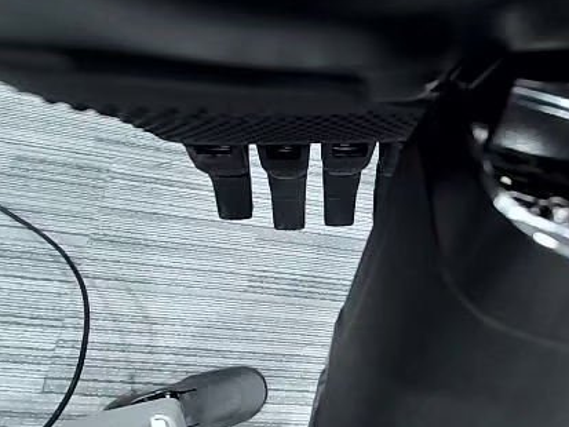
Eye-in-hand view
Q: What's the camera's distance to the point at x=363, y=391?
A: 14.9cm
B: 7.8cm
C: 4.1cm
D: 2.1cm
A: B
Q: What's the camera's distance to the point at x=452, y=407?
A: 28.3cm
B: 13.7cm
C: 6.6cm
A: C
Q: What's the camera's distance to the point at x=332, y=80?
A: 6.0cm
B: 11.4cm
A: A
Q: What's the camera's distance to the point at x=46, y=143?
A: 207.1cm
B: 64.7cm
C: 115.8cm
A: B
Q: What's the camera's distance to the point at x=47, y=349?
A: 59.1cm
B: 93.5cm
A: A
